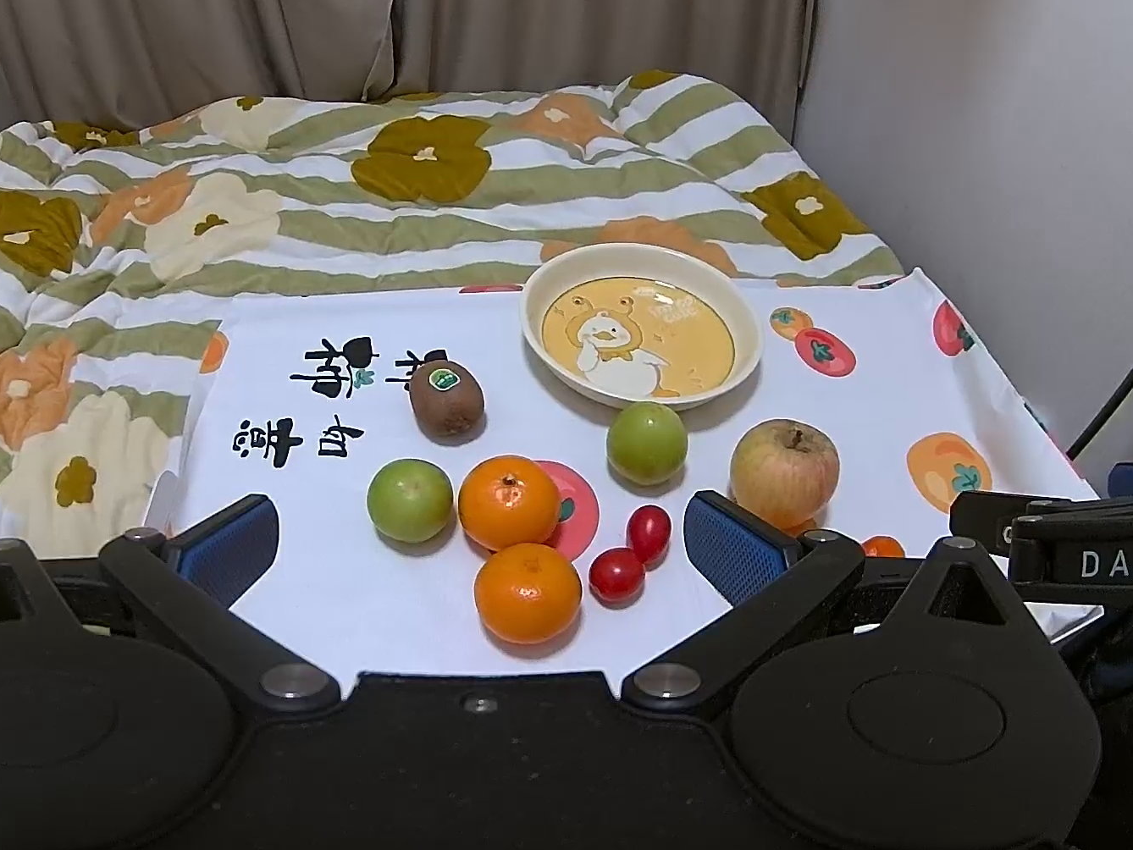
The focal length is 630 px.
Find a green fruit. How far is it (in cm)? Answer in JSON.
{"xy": [647, 438], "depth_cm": 39.1}
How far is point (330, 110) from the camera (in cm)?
124.6
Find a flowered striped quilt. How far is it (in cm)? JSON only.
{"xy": [101, 255], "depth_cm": 96.2}
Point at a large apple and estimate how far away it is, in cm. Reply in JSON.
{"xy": [783, 469], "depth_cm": 34.9}
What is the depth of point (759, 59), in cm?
139.6
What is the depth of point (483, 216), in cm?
100.7
